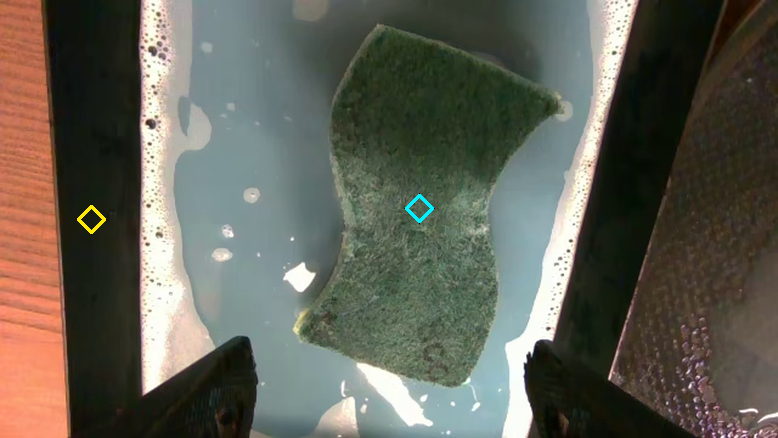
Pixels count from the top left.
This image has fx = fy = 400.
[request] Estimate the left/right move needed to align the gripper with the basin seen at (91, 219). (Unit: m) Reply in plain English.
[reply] My estimate is 0.097 m to the left.
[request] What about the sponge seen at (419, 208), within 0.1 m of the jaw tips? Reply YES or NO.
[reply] YES
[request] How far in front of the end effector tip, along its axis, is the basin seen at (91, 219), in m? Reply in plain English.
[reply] I'd say 0.044 m.
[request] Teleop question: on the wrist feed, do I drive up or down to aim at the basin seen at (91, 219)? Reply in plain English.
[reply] Needs to go up.
